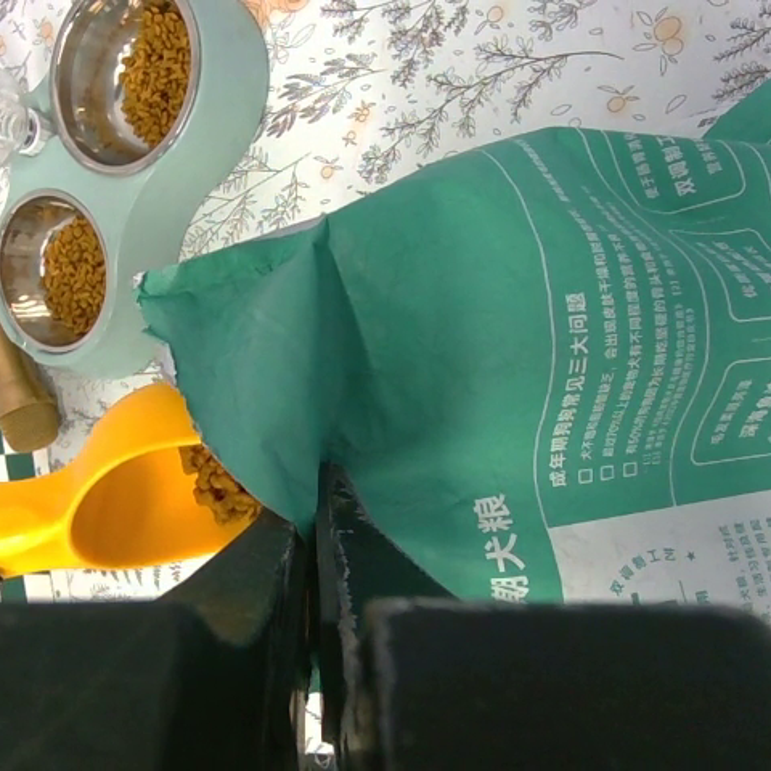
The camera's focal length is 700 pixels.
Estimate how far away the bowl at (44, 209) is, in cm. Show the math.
True size ~ 11.7 cm
Edges: (35, 343), (49, 189)
Size in the image = sqrt((49 - 35)**2 + (343 - 189)**2) = 155 px
Distance from the camera = focal length * true size / size in the image = 700 * 11.7 / 155 = 52.8 cm
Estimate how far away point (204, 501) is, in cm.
21.7
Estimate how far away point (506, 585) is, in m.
0.157
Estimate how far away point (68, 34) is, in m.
0.482
